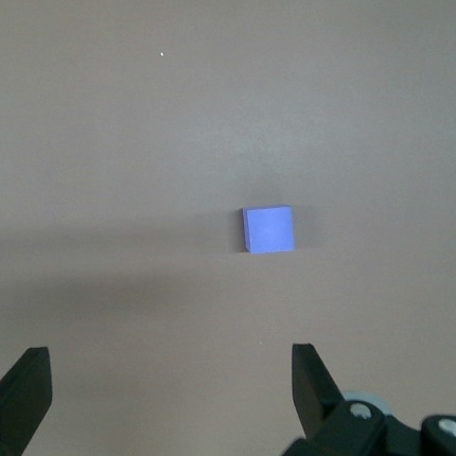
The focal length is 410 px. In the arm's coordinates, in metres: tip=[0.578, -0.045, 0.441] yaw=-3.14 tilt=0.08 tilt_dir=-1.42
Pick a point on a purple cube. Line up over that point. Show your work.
Purple cube: pixel (267, 225)
Going straight down, the gripper lands at: (192, 230)
Offset right in the image ≈ 0.103 m
Offset up in the image ≈ 0.013 m
Image right, in the arm's axes = (cos(yaw), sin(yaw)) = (cos(-3.14), sin(-3.14)) = (-1.000, -0.002)
Image up, in the arm's axes = (-sin(yaw), cos(yaw)) = (0.002, -1.000)
Move = offset right × image right + offset up × image up = 0.103 × (-1.000, -0.002) + 0.013 × (0.002, -1.000) = (-0.103, -0.013) m
New position = tip + move = (0.578, -0.045) + (-0.103, -0.013) = (0.475, -0.058) m
Length of the move = √((-0.103)² + (-0.013)²) = 0.104 m
Lined up to begin with (within 0.02 m)? 0.104 ≥ 0.02, so no
